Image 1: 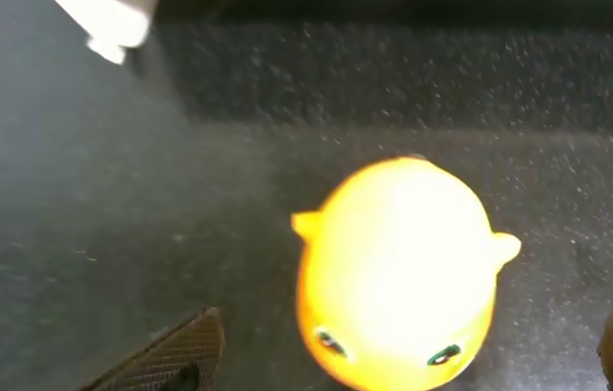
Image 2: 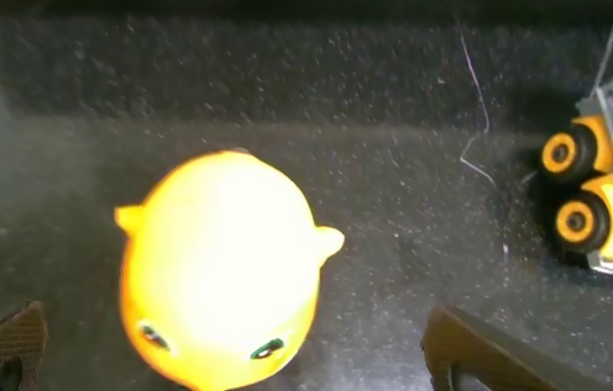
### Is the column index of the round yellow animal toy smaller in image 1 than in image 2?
no

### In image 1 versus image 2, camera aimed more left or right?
left

